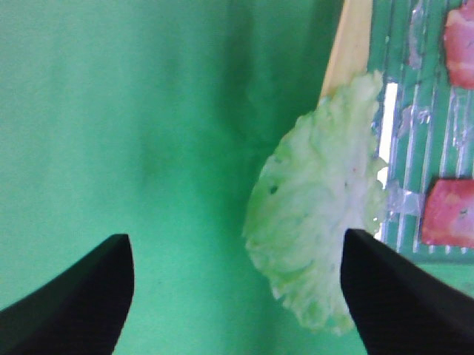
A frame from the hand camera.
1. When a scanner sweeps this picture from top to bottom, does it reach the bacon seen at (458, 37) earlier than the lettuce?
Yes.
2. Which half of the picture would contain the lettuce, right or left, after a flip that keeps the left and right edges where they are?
Right.
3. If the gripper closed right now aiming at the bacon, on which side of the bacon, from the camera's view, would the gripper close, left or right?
Left.
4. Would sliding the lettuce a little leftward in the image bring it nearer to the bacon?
No.
